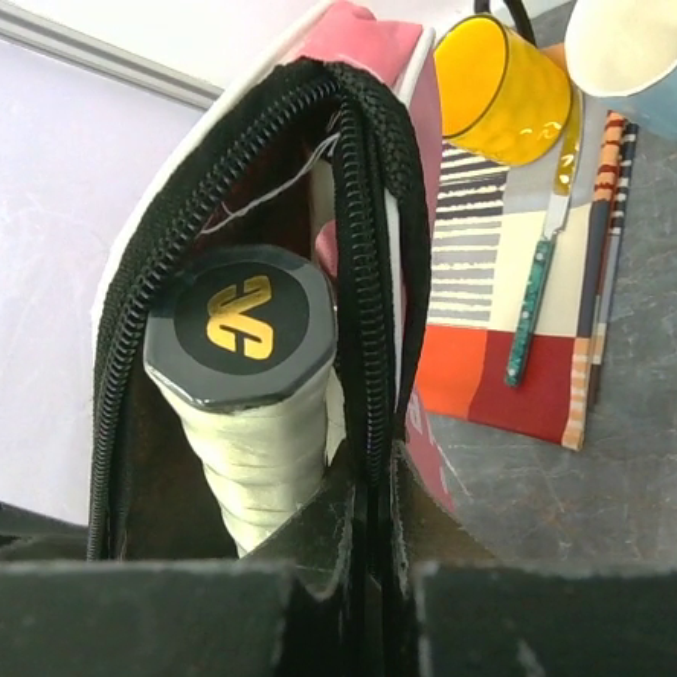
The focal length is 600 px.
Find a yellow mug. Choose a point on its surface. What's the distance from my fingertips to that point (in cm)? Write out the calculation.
Where the fingertips would meet: at (376, 450), depth ≈ 14.9 cm
Yellow mug: at (503, 92), depth ≈ 40.3 cm
Ahead = object depth − fingertip depth = 40.3 − 14.9 = 25.4 cm
Right of the fingertips ≈ 8.3 cm
Down from the fingertips ≈ -20.8 cm
Total distance = √(ahead² + right² + down²) = √(25.4² + 8.3² + (-20.8)²) = 33.9 cm
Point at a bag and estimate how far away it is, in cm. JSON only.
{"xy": [314, 67], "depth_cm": 10.2}
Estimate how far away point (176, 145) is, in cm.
78.5
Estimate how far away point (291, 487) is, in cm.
12.3
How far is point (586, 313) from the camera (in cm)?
42.2
